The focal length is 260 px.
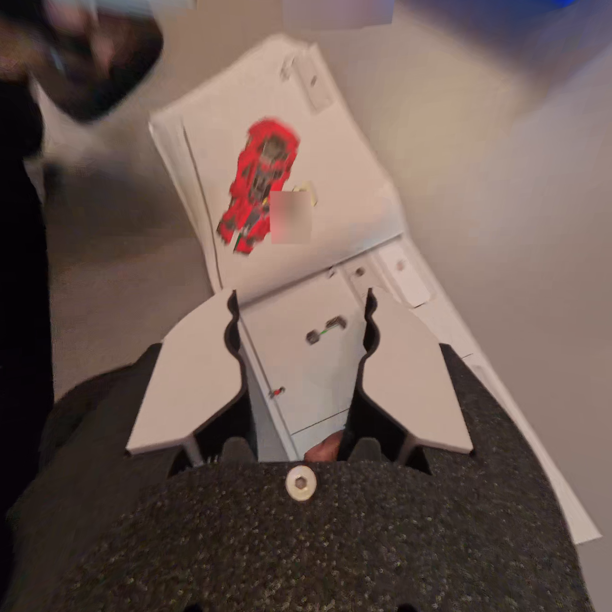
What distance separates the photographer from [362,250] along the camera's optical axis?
0.544 feet

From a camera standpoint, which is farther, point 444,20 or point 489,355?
point 444,20

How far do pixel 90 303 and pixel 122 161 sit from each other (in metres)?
0.127

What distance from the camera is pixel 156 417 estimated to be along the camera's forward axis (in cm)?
6.6

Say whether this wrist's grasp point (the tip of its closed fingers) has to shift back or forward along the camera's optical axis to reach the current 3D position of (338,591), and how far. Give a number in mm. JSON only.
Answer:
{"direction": "back", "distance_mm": 106}

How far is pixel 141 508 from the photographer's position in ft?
0.152

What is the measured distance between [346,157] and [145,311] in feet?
0.609

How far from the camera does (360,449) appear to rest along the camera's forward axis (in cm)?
5.9

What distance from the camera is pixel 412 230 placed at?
16.1cm

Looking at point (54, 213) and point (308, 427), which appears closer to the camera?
point (308, 427)

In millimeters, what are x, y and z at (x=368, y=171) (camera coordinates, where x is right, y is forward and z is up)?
(43, 174, 91)

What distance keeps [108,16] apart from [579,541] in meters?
0.329

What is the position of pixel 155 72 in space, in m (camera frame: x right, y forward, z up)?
(-0.138, 0.235, 0.213)

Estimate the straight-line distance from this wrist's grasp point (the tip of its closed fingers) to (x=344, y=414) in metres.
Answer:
0.077

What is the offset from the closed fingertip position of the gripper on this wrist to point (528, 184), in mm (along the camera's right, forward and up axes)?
(132, 6, 62)

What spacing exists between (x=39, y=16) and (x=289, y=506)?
222 mm

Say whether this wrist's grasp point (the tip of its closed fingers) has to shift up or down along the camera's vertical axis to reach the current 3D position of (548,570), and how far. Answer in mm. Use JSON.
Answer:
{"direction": "down", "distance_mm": 53}

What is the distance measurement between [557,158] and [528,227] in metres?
0.045

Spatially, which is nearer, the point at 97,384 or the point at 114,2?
the point at 114,2

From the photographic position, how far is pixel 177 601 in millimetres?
37

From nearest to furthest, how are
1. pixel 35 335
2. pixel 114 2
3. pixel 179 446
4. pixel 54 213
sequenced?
pixel 179 446
pixel 114 2
pixel 35 335
pixel 54 213

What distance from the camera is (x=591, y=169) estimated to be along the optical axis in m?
0.144

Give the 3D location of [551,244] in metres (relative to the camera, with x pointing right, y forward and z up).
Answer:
(0.137, 0.143, 0.035)

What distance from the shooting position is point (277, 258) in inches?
6.94

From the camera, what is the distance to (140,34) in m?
0.224

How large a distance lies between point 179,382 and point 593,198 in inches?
8.76

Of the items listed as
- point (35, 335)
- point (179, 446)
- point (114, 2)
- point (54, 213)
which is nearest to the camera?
point (179, 446)
